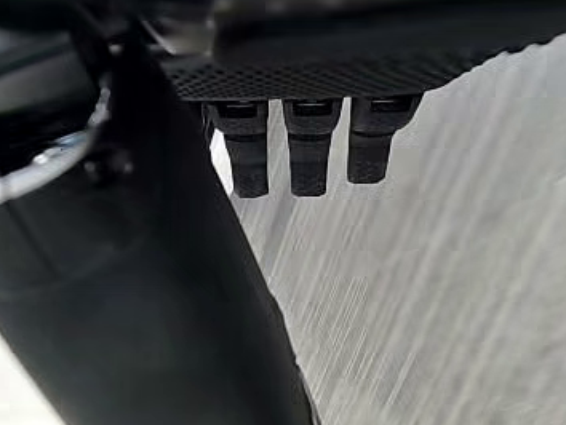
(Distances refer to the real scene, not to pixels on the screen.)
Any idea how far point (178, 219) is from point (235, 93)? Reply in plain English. It's about 4.0 centimetres.
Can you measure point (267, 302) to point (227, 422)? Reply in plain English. They're about 1.9 centimetres apart.
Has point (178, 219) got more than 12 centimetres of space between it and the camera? no
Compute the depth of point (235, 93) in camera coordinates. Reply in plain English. 9.1 centimetres, roughly.
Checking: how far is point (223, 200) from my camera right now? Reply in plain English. Close to 6.6 centimetres.
